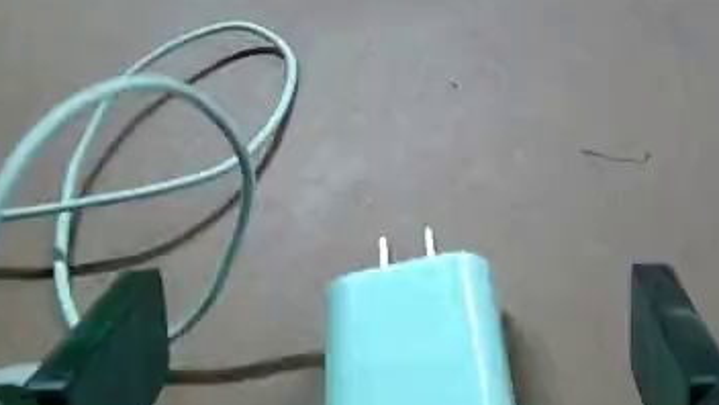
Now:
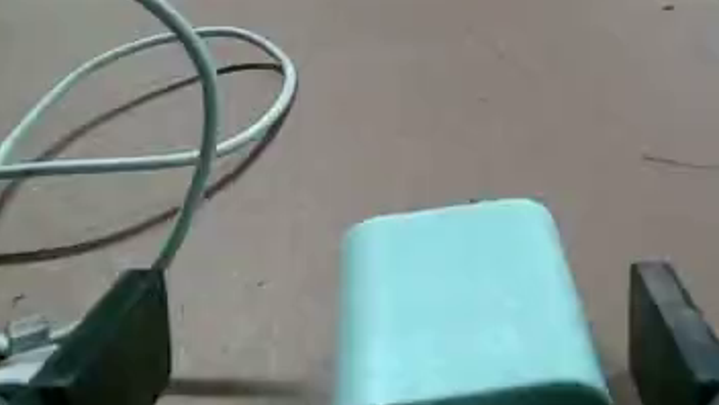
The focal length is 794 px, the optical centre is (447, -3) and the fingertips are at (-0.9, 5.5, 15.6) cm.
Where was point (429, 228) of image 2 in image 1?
[389, 284]
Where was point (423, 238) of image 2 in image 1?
[384, 295]
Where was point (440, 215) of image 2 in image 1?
[398, 271]
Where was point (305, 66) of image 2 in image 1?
[306, 52]
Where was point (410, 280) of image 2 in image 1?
[373, 336]
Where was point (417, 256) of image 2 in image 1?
[379, 313]
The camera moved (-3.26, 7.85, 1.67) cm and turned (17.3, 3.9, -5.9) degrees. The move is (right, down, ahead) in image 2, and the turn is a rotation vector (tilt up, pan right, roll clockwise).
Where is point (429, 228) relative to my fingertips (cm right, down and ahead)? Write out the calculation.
In image 1: (389, 284)
Lens distortion: small
Corrected for the turn = (389, 284) rotated by (-17.3, -3.9, 5.9) degrees = (270, 591)
Disparity in y = 591 - 228 = 363 px
Pixels from centre = 591 - (-3) = 594 px
Depth = (focal length * move down - pixels from centre * move ahead) / disparity = (794 * 7.85 - 594 * 1.67) / 363 = (6232.9 - 991.98) / 363 = 5240.92 / 363 = 14.4 cm
Right of the camera = (x - centre x) * depth / focal length = (429 - 447) * 14.4 / 794 = -0.3 cm
Down from the camera = (y - centre y) * depth / focal length = (228 - (-3)) * 14.4 / 794 = 4.2 cm
From the fingertips = (right, down, depth) - fingertips = (-0.3, 4.2, 14.4) - (-0.9, 5.5, 15.6) = (0.6, -1.3, -1.2) cm
If I closed now, would that point be between the fingertips? maybe
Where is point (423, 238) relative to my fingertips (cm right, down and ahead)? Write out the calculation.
In image 1: (384, 295)
Lens distortion: small
Corrected for the turn = (384, 295) rotated by (-17.3, -3.9, 5.9) degrees = (262, 606)
Disparity in y = 606 - 238 = 368 px
Pixels from centre = 606 - (-3) = 609 px
Depth = (focal length * move down - pixels from centre * move ahead) / disparity = (794 * 7.85 - 609 * 1.67) / 368 = (6232.9 - 1017.03) / 368 = 5215.87 / 368 = 14.2 cm
Right of the camera = (x - centre x) * depth / focal length = (423 - 447) * 14.2 / 794 = -0.4 cm
Down from the camera = (y - centre y) * depth / focal length = (238 - (-3)) * 14.2 / 794 = 4.3 cm
From the fingertips = (right, down, depth) - fingertips = (-0.4, 4.3, 14.2) - (-0.9, 5.5, 15.6) = (0.5, -1.2, -1.4) cm
If I closed now, would that point be between the fingertips? maybe
